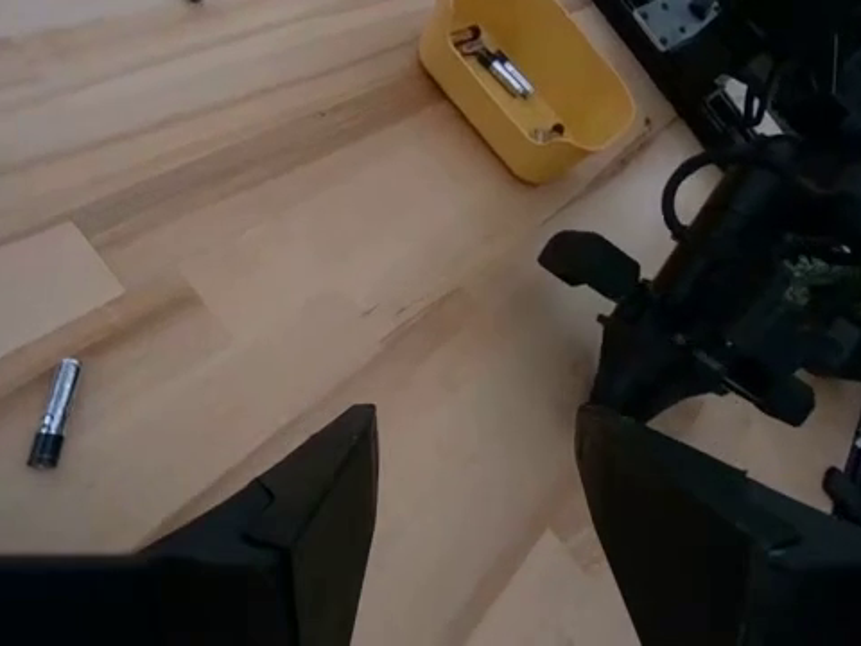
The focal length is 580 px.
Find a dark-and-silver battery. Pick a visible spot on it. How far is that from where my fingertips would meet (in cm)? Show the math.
Where the fingertips would meet: pixel (477, 430), depth ≈ 11.0 cm
Dark-and-silver battery: pixel (54, 411), depth ≈ 22.7 cm
Ahead = object depth - fingertip depth = 22.7 - 11.0 = 11.7 cm
Right of the fingertips ≈ -15.5 cm
Down from the fingertips ≈ 1.4 cm
Distance = √(ahead² + right² + down²) = √(11.7² + (-15.5)² + 1.4²) = 19.5 cm
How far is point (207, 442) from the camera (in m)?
0.259
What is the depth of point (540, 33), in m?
0.445
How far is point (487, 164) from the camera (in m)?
0.414
